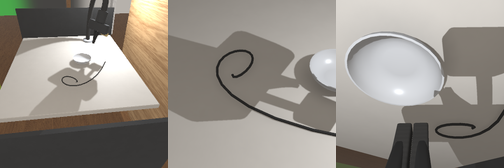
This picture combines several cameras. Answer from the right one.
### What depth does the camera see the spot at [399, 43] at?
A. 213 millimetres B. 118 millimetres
A.

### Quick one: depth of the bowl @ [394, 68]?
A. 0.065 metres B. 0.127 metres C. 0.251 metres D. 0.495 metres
C.

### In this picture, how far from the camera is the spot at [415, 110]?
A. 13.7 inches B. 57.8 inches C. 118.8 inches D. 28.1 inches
A.

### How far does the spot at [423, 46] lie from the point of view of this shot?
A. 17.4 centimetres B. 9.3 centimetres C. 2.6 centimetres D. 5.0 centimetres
A.

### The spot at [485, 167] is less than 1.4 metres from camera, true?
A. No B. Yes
B.

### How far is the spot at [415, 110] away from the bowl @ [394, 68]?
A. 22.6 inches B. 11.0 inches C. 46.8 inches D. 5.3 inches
D.

